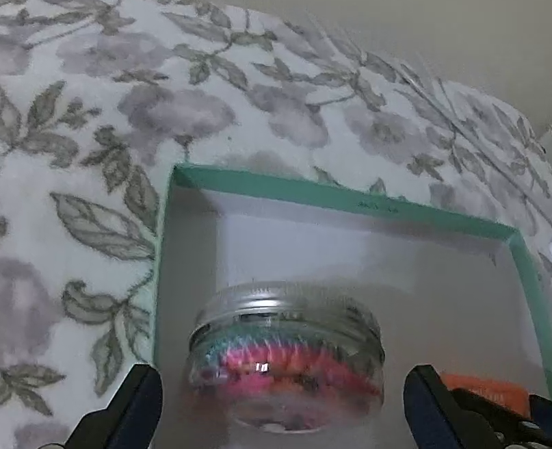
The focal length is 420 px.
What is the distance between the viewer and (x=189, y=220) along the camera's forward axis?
0.20m

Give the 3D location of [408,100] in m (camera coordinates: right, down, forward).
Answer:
(0.116, -0.112, 0.350)

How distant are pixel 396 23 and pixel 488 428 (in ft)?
1.29

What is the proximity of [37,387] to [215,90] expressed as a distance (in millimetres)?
207

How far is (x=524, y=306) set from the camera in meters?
0.24

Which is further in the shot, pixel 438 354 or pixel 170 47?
pixel 170 47

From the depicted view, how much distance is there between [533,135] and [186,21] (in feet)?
1.32

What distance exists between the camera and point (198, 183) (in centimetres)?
19.7

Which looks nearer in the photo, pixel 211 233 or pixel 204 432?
pixel 204 432

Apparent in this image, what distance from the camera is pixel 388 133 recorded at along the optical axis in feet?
1.00

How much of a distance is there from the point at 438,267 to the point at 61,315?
211mm

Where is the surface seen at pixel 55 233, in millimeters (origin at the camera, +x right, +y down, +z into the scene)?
(-105, 2, 180)

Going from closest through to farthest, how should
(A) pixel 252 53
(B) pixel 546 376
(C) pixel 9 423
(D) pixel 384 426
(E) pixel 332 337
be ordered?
1. (E) pixel 332 337
2. (C) pixel 9 423
3. (D) pixel 384 426
4. (B) pixel 546 376
5. (A) pixel 252 53

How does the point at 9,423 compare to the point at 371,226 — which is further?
the point at 371,226

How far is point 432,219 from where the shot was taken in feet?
0.78

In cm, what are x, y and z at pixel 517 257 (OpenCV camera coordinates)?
(16.4, 1.9, 25.2)

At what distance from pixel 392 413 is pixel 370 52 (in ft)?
1.07

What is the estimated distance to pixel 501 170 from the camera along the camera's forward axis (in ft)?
1.14

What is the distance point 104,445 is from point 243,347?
4.2 cm

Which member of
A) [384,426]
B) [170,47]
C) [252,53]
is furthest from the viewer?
[252,53]

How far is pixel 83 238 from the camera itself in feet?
0.60

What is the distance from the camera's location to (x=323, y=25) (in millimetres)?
372

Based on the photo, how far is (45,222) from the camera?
18.1 centimetres
